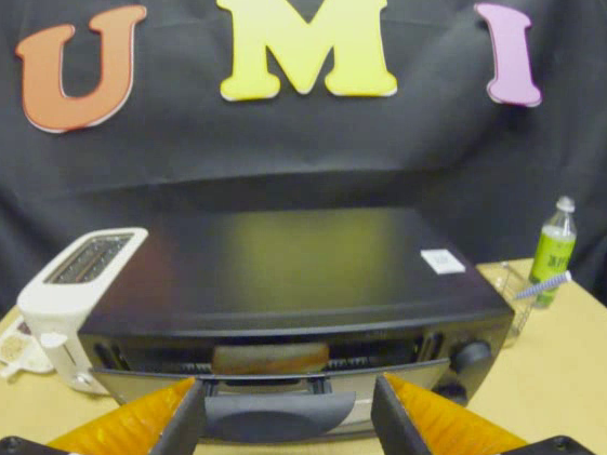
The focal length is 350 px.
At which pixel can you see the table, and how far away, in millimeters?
[565,396], 284 millimeters

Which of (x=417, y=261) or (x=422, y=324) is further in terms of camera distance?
(x=417, y=261)

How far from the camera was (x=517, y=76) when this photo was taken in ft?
2.016

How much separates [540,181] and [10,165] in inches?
47.01

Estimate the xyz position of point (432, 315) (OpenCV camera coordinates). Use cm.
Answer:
(8.6, 6.5, 21.3)

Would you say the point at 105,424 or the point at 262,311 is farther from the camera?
the point at 262,311

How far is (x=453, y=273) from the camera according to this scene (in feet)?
0.855

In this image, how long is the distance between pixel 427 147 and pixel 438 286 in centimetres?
49.2

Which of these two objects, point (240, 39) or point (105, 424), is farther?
point (240, 39)

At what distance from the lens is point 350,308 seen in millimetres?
224

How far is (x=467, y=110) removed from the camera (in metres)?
0.632

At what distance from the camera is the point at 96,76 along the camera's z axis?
527 mm

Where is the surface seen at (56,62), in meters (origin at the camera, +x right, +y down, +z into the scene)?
(-0.496, -0.404, 0.493)

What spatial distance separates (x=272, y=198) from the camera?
645mm

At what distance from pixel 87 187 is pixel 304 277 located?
1.780ft

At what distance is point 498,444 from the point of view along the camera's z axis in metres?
0.075

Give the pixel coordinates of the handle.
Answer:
[278, 415]

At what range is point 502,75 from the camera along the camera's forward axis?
2.010 ft

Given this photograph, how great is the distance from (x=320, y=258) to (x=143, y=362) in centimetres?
17.1
